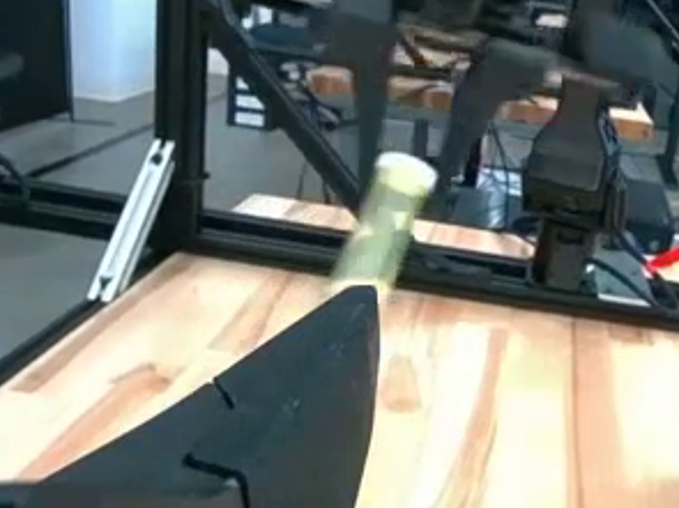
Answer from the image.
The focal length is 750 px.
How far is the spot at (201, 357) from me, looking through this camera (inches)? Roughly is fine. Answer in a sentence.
By my estimate, the spot at (201, 357) is 23 inches from the camera.
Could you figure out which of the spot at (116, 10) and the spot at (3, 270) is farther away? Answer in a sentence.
Of the spot at (116, 10) and the spot at (3, 270), the one with the larger depth is the spot at (116, 10).
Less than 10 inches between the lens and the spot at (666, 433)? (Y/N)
N.
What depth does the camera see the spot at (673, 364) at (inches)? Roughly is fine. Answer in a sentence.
Relative to the camera, the spot at (673, 364) sits at a depth of 23 inches.
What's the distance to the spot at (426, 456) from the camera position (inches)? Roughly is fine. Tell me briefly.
The scene depth at the spot at (426, 456) is 19 inches.
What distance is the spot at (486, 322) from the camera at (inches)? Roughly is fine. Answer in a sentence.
Seen from the camera, the spot at (486, 322) lies at a depth of 25 inches.
